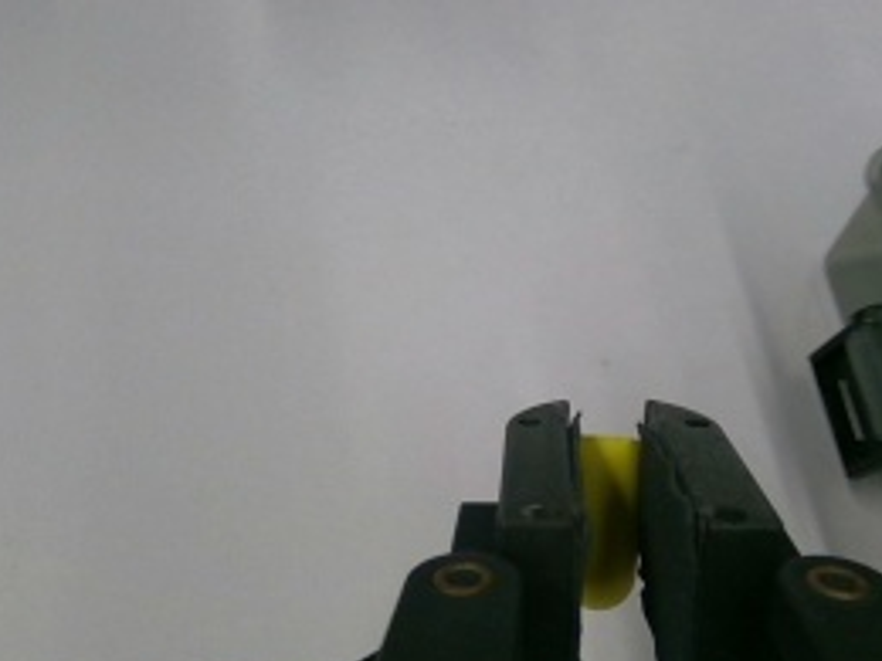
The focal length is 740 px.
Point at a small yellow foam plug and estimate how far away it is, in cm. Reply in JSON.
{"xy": [608, 452], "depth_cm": 9.3}
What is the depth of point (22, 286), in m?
0.17
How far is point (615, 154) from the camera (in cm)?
17.8
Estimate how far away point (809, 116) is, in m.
0.18
